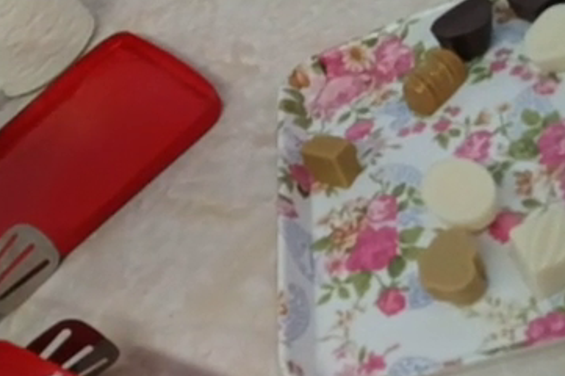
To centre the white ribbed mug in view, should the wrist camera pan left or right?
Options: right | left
left
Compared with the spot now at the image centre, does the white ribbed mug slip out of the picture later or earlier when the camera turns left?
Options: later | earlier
later
